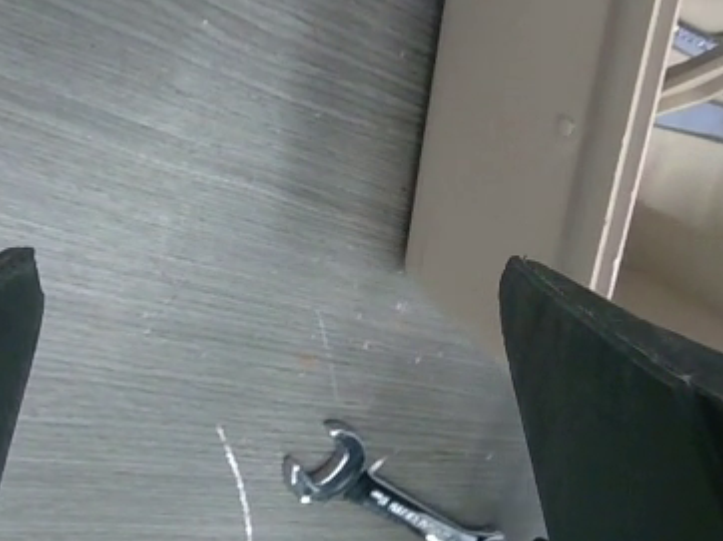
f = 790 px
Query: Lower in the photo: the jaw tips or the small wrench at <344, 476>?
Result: The small wrench at <344, 476> is lower in the photo.
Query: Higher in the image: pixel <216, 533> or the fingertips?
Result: In the image, the fingertips appear higher than pixel <216, 533>.
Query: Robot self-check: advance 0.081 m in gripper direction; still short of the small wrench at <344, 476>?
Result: Nope
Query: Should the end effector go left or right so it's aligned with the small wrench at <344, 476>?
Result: I'm going with right.
